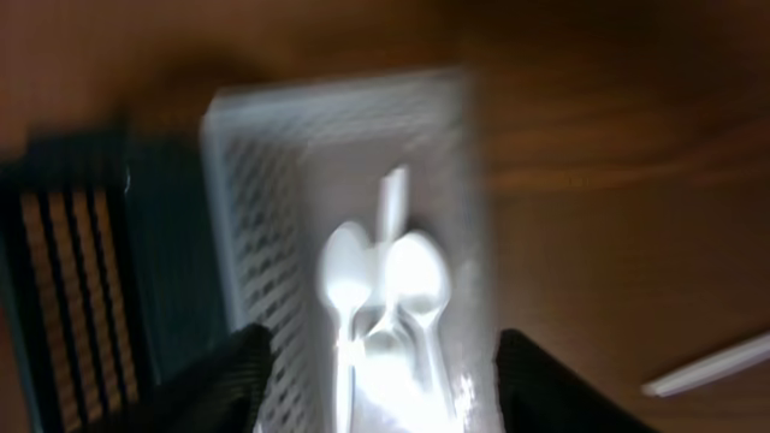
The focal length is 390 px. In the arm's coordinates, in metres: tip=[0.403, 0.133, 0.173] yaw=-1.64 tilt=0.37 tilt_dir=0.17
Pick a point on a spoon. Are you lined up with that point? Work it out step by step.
Spoon: pixel (345, 271)
Spot straight below the gripper: (406, 247)
Gap right in the image ≈ -0.042 m
Gap up in the image ≈ -0.017 m
Image right, in the arm's axes = (cos(yaw), sin(yaw)) = (cos(-1.64), sin(-1.64)) = (-0.069, -0.998)
Image up, in the arm's axes = (-sin(yaw), cos(yaw)) = (0.998, -0.069)
Move = gap right × image right + gap up × image up = -0.042 × (-0.069, -0.998) + (-0.017) × (0.998, -0.069) = (-0.014, 0.043) m
New position = tip + move = (0.403, 0.133) + (-0.014, 0.043) = (0.389, 0.176) m
Length of the move = √((-0.014)² + 0.043²) = 0.045 m
Lined up (within 0.02 m)? 0.045 ≥ 0.02, so no
